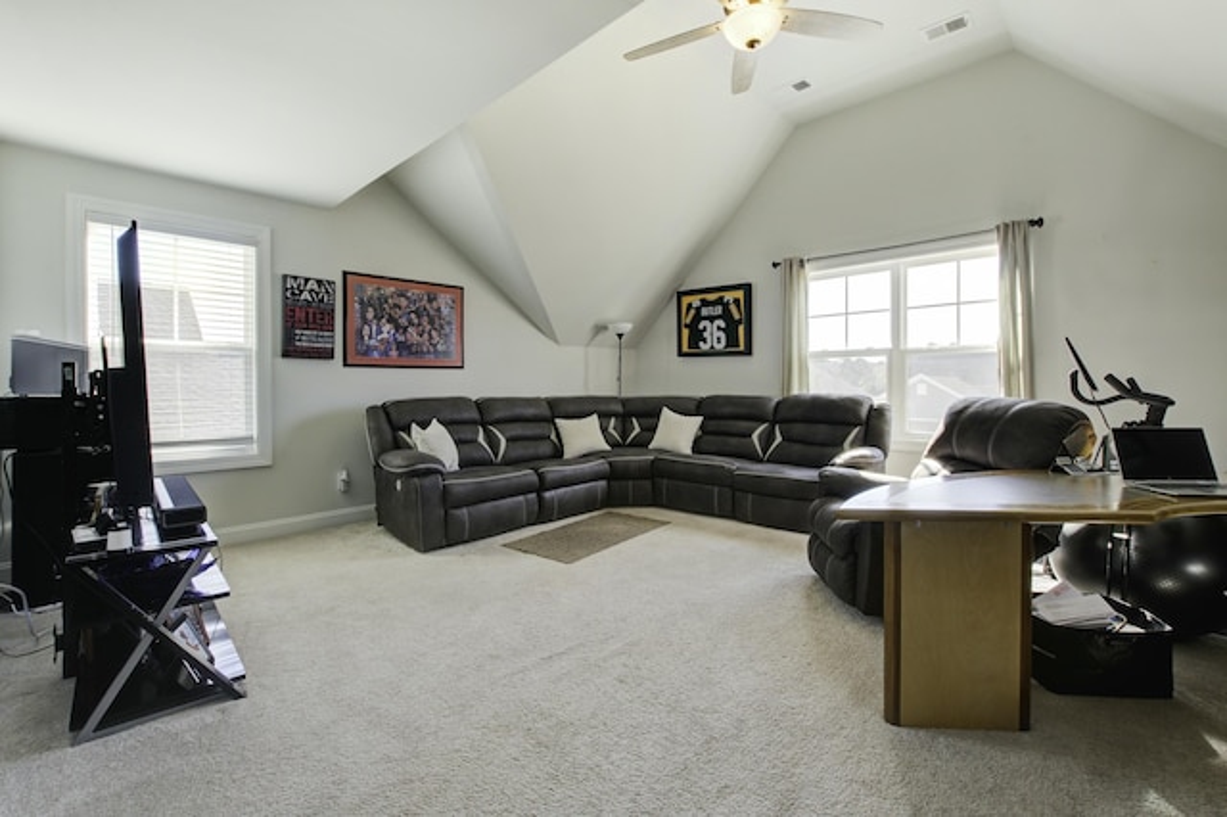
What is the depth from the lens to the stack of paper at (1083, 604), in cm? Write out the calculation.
Edge pixels: (1037, 596), (1117, 625)
True span across the line of sight ≈ 32.0 cm
Apparent span = √((1117 - 1037)² + (625 - 596)²) = 85 px
Focal length ≈ 560 px
Depth = focal length · true span / apparent span = 560 · 32.0 / 85 = 210.8 cm
